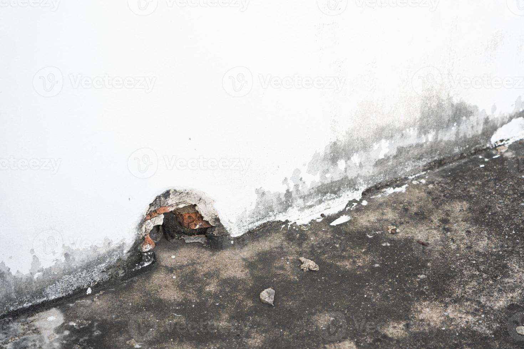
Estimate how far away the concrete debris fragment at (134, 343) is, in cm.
307.8
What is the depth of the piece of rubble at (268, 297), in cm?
342.4
